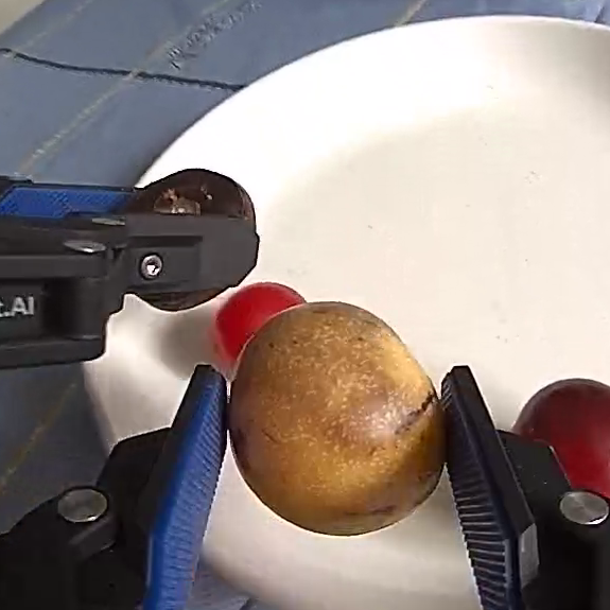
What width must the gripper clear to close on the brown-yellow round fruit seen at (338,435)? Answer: roughly 3.8 centimetres
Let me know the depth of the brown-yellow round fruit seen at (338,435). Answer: roughly 10.4 centimetres
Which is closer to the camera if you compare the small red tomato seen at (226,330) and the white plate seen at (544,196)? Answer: the small red tomato
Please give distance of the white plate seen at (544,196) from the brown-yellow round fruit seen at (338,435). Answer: roughly 16.3 centimetres
